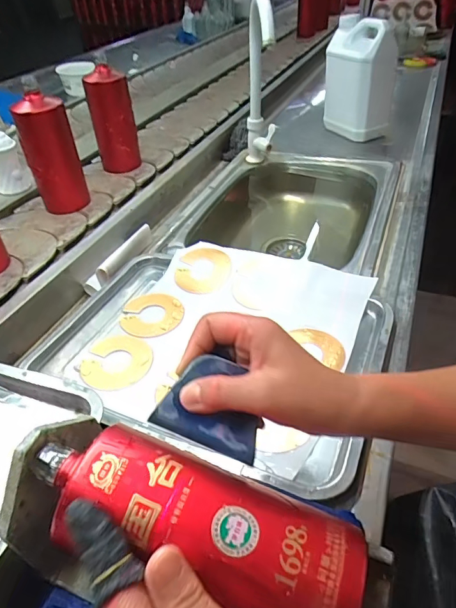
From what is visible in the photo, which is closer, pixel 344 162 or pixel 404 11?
pixel 344 162

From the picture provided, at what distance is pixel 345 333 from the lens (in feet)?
1.68

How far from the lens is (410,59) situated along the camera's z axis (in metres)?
1.55

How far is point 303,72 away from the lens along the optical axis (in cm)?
134.2

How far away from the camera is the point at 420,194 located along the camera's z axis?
73.8 centimetres

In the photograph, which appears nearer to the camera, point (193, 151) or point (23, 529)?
point (23, 529)

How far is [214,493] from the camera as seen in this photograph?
0.25m

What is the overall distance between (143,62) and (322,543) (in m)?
2.20

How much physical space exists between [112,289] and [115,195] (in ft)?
0.91

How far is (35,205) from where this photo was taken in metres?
0.79

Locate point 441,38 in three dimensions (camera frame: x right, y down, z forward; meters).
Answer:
(0.881, -1.097, 1.752)

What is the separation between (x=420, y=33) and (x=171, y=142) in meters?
1.40

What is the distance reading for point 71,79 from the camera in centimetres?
149.6

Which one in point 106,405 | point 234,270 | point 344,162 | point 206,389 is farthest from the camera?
point 344,162

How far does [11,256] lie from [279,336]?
21.32 inches

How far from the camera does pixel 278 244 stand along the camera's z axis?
79.7 centimetres

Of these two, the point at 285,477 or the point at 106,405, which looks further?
the point at 106,405

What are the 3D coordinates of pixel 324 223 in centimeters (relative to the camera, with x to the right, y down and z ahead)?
(19.0, -15.9, 83.4)

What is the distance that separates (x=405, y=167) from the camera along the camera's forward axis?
2.797 feet

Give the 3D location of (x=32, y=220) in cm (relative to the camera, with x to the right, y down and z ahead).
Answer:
(-34.9, -15.0, 75.7)

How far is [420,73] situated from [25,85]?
4.479ft

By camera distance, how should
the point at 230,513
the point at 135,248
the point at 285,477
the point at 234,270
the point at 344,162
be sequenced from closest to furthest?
1. the point at 230,513
2. the point at 285,477
3. the point at 234,270
4. the point at 135,248
5. the point at 344,162

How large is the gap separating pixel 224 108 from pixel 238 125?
0.22 meters
